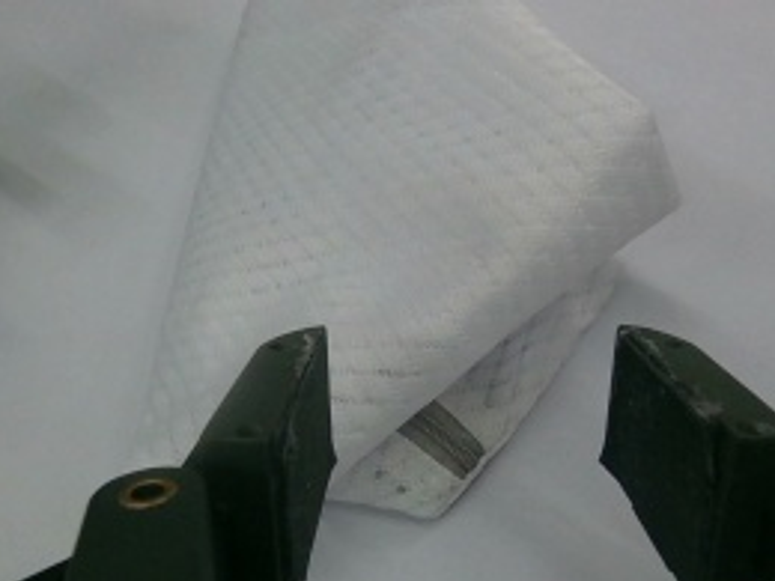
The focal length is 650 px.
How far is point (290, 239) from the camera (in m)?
0.170
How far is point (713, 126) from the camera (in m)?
0.205
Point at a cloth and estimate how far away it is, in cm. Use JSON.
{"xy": [400, 236], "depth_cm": 15.3}
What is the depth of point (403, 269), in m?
0.150
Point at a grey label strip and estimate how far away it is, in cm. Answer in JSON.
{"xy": [445, 433], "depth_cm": 16.3}
